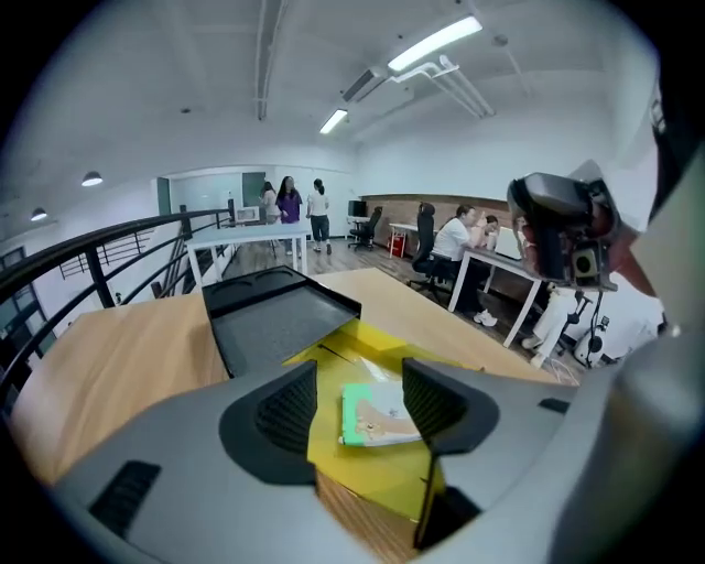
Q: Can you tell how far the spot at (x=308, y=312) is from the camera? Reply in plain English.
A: It's 0.27 meters away.
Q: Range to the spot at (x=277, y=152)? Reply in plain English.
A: Looks like 3.62 meters.
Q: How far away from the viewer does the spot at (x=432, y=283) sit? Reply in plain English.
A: That's 2.06 meters.
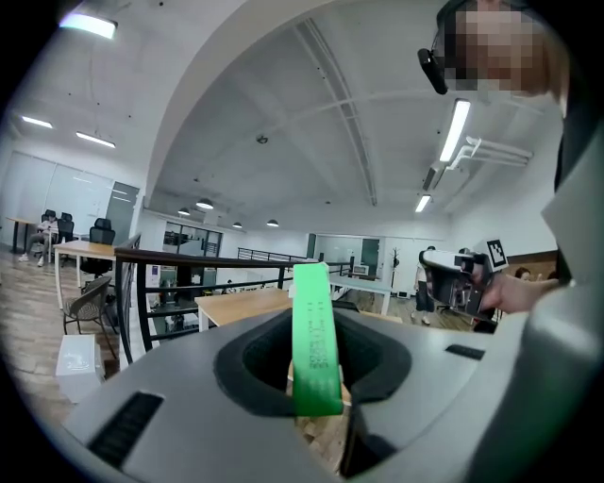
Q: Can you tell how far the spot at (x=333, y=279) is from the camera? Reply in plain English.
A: It's 2.59 meters away.
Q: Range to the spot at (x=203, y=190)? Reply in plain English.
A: Looks like 5.21 meters.
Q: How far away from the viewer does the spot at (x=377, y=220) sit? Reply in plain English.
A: That's 5.28 meters.
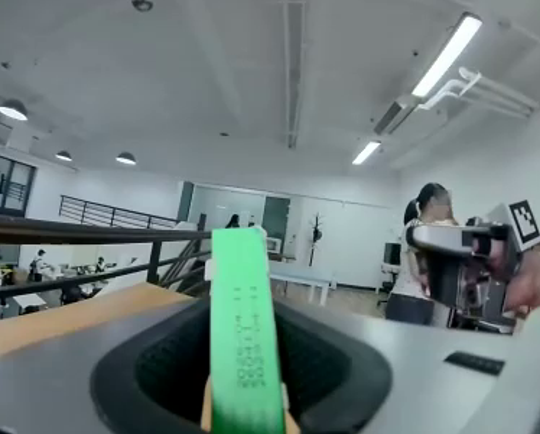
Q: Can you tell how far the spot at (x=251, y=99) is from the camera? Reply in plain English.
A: It's 3.90 meters away.
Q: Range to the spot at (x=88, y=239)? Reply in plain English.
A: Looks like 0.74 meters.
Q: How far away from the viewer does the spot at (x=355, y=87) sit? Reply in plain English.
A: That's 3.08 meters.
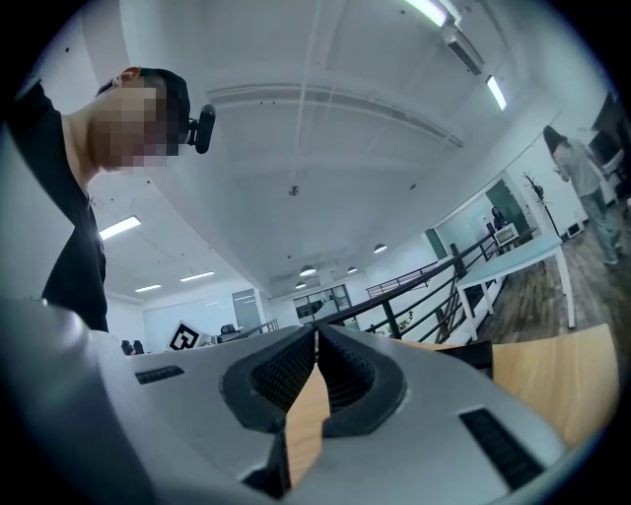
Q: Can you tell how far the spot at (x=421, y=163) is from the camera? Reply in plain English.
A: It's 3.36 meters away.
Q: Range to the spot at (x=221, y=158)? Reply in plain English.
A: Looks like 1.93 meters.
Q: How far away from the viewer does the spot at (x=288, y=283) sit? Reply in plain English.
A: That's 7.03 meters.
